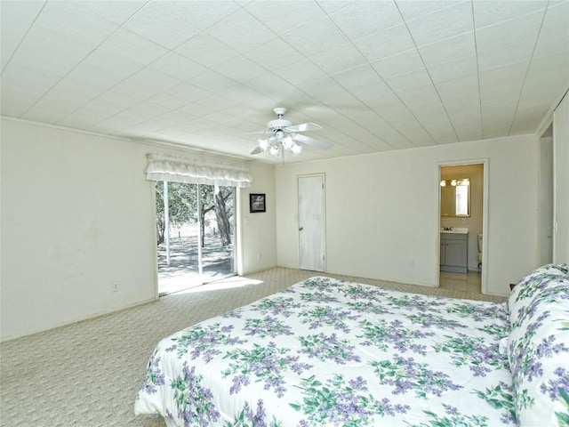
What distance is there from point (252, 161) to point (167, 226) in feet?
7.12

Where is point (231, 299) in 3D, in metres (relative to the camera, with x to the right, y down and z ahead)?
(-0.80, 1.29, 4.21)

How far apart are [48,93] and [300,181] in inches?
173

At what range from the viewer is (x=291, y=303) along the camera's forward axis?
7.50ft

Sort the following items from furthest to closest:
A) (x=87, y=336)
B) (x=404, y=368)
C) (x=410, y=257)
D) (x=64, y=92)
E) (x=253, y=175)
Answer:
(x=253, y=175) → (x=410, y=257) → (x=87, y=336) → (x=64, y=92) → (x=404, y=368)

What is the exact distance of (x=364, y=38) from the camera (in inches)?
64.4

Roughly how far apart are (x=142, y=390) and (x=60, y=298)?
94.1 inches

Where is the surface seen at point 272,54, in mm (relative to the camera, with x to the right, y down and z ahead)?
(-77, -1013, 1785)

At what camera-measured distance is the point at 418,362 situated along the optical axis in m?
1.40

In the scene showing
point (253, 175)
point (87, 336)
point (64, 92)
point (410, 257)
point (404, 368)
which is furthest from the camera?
point (253, 175)

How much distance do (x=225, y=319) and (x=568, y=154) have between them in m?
2.98

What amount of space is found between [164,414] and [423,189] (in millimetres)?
4554

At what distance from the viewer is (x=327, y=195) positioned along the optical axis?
5656mm

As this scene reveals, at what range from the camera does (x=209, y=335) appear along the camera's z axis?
175 cm

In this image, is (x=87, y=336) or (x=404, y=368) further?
(x=87, y=336)

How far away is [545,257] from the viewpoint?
3619mm

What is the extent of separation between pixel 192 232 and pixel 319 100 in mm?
3368

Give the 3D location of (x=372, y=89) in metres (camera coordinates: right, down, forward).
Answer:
(0.73, -1.03, 2.33)

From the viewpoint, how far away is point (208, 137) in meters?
3.80

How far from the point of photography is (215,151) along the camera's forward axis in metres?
4.80

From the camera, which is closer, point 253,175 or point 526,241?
point 526,241

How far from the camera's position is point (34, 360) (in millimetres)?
2580

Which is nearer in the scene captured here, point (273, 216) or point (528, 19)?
point (528, 19)
